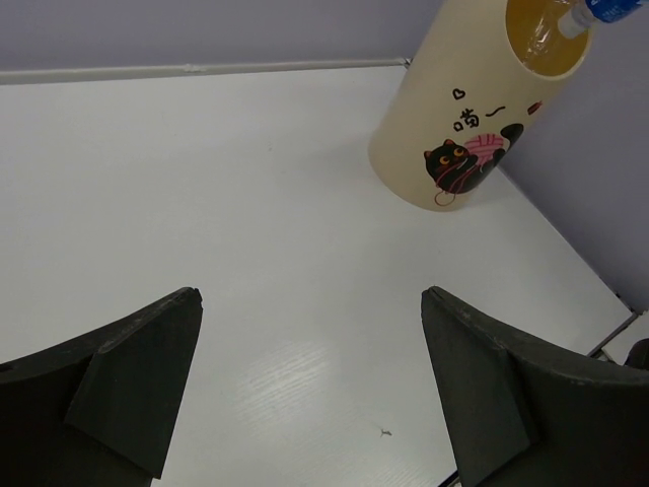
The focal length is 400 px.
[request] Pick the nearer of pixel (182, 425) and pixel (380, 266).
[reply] pixel (182, 425)
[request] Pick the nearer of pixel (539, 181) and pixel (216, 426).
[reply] pixel (216, 426)
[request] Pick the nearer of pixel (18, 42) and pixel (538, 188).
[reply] pixel (18, 42)
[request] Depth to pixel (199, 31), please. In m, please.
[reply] 0.657m
